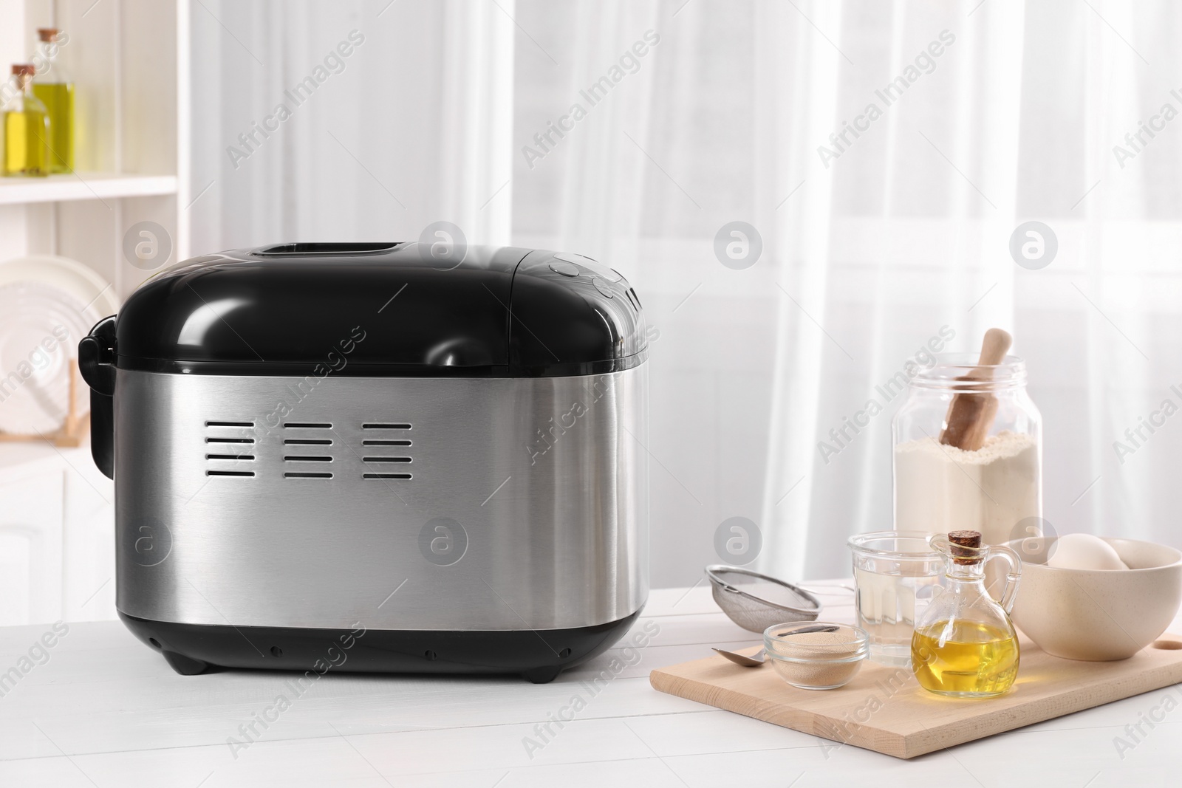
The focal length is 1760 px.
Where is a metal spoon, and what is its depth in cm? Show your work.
Pixel: (762, 652)
Opposite edges: (730, 661), (835, 626)
Apparent size = √((835 − 730)² + (661 − 626)²) = 111 px
Actual size ≈ 7.4 cm
Depth = focal length × actual size ÷ apparent size = 1760 × 7.4 ÷ 111 = 117.3 cm
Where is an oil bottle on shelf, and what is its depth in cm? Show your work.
Pixel: (57, 102)
Opposite edges: (49, 27), (64, 171)
Apparent size = √((64 − 49)² + (171 − 27)²) = 145 px
Actual size ≈ 17.7 cm
Depth = focal length × actual size ÷ apparent size = 1760 × 17.7 ÷ 145 = 214.8 cm
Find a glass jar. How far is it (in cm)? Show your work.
Pixel: (960, 472)
Opposite edges: (962, 354), (984, 543)
Apparent size = √((984 − 962)² + (543 − 354)²) = 190 px
Actual size ≈ 13.7 cm
Depth = focal length × actual size ÷ apparent size = 1760 × 13.7 ÷ 190 = 126.9 cm
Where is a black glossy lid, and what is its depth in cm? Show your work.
Pixel: (384, 314)
Opposite edges: (120, 314), (640, 314)
Apparent size = 640 − 120 = 520 px
Actual size ≈ 34.1 cm
Depth = focal length × actual size ÷ apparent size = 1760 × 34.1 ÷ 520 = 115.4 cm
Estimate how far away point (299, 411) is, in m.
1.153
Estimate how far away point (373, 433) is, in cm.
115.2
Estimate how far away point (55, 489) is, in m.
2.044
